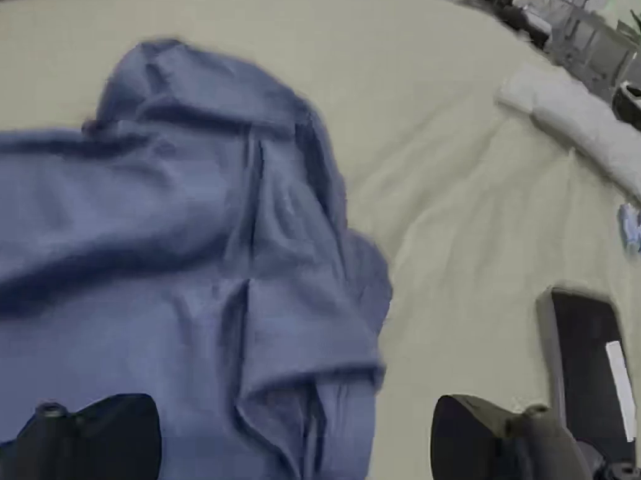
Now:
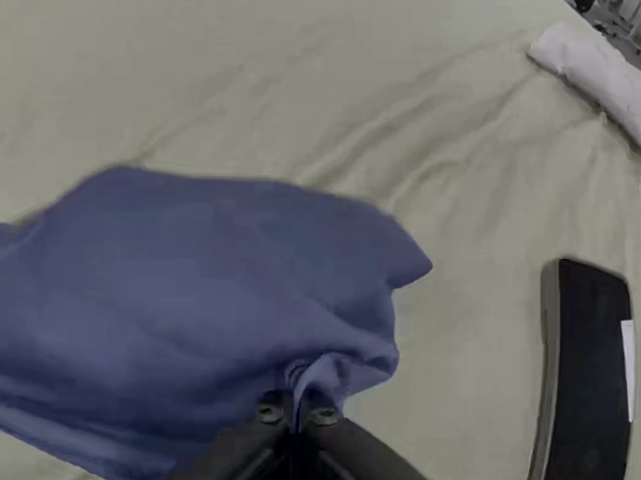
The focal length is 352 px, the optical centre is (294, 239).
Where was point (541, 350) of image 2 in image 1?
[546, 374]
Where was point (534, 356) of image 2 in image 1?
[541, 381]
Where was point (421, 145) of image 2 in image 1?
[416, 196]
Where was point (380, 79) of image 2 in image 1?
[370, 134]
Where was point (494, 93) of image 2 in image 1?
[474, 141]
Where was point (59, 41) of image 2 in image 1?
[48, 93]
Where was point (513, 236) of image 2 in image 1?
[508, 274]
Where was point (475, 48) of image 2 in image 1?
[451, 98]
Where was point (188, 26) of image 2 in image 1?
hidden
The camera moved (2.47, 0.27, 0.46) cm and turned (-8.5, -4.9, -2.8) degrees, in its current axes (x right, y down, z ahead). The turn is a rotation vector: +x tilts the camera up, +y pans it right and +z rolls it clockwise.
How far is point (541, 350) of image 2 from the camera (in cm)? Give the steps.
In image 1: (546, 374)
Lens distortion: too large to triangulate
Depth by eye ~ 16.4 cm
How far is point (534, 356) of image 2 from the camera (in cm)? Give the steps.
In image 1: (541, 381)
Lens distortion: too large to triangulate
Depth by eye ~ 16.2 cm
